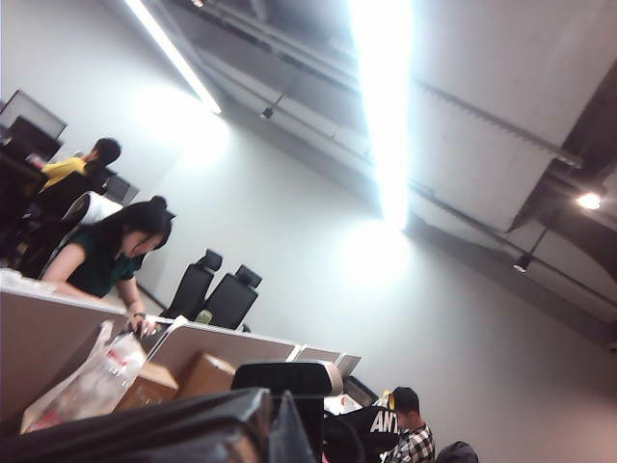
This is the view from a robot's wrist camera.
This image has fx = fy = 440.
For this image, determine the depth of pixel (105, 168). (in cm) 387.1 centimeters
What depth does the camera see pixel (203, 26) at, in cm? 561.6 centimeters
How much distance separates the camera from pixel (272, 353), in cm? 198.1 centimeters
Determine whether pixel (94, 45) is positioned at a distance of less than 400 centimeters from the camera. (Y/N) N
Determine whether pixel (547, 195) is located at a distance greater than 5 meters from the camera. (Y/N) N
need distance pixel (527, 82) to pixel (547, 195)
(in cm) 174.8 centimeters
